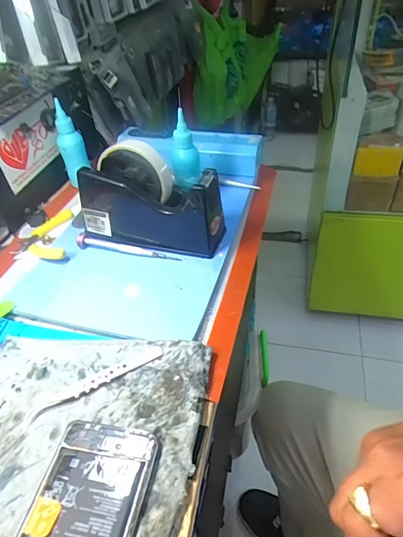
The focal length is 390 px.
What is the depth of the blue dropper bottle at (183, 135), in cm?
44.2
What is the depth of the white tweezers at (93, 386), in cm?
32.4
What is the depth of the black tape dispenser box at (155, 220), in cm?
42.9
